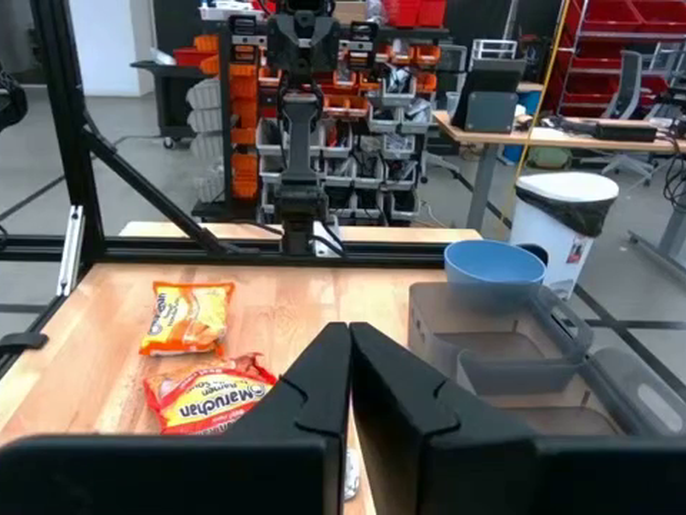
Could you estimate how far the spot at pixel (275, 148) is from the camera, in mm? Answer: 2306
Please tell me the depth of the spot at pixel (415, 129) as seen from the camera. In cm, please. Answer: 230.3
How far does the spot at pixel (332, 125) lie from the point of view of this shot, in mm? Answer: 2354
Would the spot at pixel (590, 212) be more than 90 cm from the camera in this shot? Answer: yep
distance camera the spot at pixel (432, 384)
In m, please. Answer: 0.074
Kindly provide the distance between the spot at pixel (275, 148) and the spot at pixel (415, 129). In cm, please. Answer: 69.8
